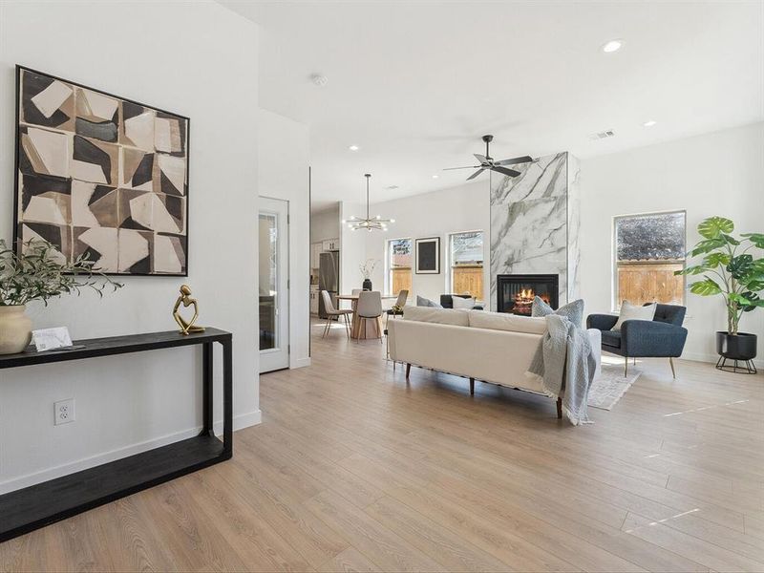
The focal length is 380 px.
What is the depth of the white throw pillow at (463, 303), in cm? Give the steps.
Endpoints: (452, 301), (475, 303)
True span ≈ 34.5 cm
Span in pixels = √((475 - 452)² + (303 - 301)²) = 23 px
Depth = focal length · true span / span in pixels = 380 · 34.5 / 23 = 570.0 cm
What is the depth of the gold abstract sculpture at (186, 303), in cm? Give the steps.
Endpoints: (183, 284), (194, 332)
True span ≈ 31.3 cm
Span in pixels = √((194 - 183)² + (332 - 284)²) = 49 px
Depth = focal length · true span / span in pixels = 380 · 31.3 / 49 = 242.7 cm
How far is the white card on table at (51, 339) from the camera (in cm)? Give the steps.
Endpoints: (30, 343), (70, 337)
True span ≈ 20.2 cm
Span in pixels = √((70 - 30)² + (343 - 337)²) = 40 px
Depth = focal length · true span / span in pixels = 380 · 20.2 / 40 = 191.9 cm
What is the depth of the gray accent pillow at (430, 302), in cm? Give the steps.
Endpoints: (416, 304), (443, 307)
True span ≈ 31.7 cm
Span in pixels = √((443 - 416)² + (307 - 304)²) = 27 px
Depth = focal length · true span / span in pixels = 380 · 31.7 / 27 = 446.1 cm
